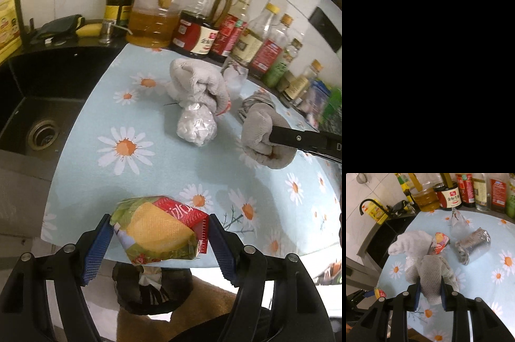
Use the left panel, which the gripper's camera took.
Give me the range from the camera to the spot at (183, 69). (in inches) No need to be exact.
6
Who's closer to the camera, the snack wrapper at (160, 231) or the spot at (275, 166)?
snack wrapper at (160, 231)
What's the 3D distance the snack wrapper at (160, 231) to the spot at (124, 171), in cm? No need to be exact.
9
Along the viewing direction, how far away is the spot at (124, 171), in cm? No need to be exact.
17
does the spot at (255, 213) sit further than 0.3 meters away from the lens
no
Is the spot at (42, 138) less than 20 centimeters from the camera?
no
